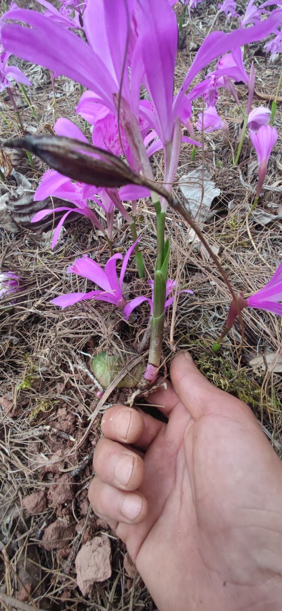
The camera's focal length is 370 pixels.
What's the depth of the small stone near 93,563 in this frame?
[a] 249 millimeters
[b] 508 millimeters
a
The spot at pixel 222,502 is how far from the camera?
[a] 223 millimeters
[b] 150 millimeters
a
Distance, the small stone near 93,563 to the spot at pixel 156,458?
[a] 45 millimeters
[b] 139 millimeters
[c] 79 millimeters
c
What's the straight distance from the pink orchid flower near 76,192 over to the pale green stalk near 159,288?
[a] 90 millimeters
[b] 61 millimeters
a
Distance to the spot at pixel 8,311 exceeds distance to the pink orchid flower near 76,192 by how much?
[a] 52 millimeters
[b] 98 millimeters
b
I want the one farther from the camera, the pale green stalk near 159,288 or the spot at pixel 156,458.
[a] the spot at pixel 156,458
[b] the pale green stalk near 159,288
a
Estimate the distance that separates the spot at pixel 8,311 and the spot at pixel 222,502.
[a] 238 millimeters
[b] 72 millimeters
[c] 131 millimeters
a
